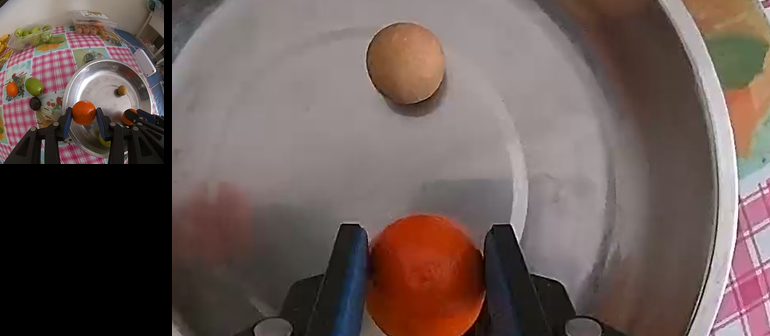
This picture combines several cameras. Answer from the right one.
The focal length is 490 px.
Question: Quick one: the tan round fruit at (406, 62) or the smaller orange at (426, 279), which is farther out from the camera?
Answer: The tan round fruit is further.

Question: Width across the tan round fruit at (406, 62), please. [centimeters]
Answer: About 2.5 centimeters.

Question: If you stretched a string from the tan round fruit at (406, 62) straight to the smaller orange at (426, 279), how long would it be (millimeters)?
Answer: I'd say 66 millimeters.

